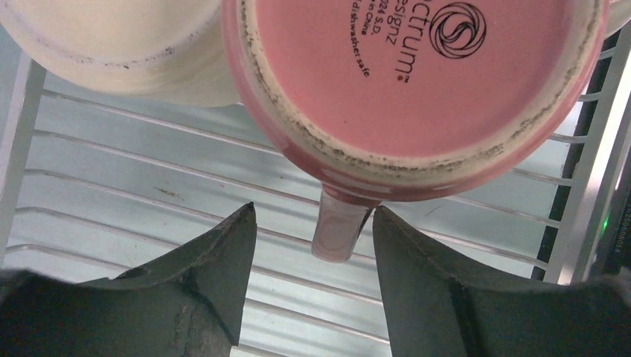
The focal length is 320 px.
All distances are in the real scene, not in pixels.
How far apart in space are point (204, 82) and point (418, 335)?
112 millimetres

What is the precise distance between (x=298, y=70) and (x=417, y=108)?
27mm

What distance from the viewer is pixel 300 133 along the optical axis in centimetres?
7.1

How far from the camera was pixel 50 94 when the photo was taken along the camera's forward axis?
231 millimetres

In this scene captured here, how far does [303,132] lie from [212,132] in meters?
0.18

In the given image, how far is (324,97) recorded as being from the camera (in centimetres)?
6.9

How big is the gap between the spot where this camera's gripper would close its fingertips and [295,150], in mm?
79

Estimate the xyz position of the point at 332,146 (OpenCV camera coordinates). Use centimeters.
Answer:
(0.3, -0.7, 6.9)

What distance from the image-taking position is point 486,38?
67 mm

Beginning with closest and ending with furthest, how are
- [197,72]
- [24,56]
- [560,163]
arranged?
[197,72] → [24,56] → [560,163]

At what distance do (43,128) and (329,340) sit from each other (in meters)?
0.27

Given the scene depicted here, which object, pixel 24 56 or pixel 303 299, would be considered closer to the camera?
pixel 24 56

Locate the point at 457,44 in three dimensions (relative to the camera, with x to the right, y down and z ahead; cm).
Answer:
(3.0, -2.9, 6.8)

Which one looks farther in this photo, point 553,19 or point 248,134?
point 248,134

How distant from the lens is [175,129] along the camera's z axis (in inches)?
9.23

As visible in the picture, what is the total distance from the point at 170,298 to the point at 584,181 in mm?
187

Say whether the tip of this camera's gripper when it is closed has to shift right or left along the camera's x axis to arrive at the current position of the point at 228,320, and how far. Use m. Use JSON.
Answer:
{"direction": "left", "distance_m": 0.026}

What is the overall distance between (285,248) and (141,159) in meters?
0.12

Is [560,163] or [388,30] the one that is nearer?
[388,30]

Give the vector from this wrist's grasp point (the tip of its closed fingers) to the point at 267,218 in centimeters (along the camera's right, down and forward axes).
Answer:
(-3.5, 1.2, 8.3)

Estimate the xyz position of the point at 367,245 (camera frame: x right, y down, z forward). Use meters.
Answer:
(0.035, 0.048, 0.230)

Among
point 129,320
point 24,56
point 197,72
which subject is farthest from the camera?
point 24,56

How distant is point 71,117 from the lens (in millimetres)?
237

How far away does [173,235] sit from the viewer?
0.776ft

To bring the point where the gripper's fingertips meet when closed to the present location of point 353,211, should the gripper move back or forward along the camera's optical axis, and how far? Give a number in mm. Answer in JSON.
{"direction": "back", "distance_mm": 46}

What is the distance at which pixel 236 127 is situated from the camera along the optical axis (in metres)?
0.23

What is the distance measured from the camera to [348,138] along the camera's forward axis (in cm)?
6.9
